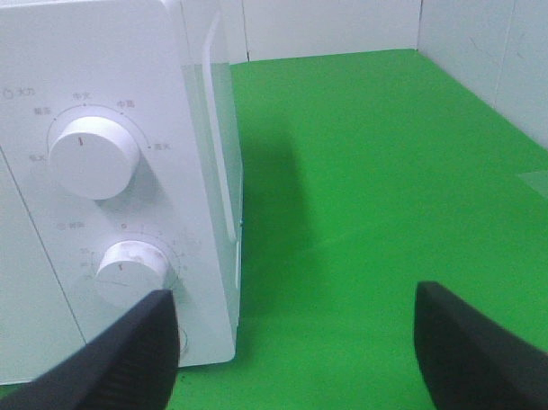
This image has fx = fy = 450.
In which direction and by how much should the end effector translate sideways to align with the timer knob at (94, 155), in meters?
left by 0.086 m
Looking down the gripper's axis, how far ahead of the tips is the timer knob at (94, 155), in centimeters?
10.0 cm
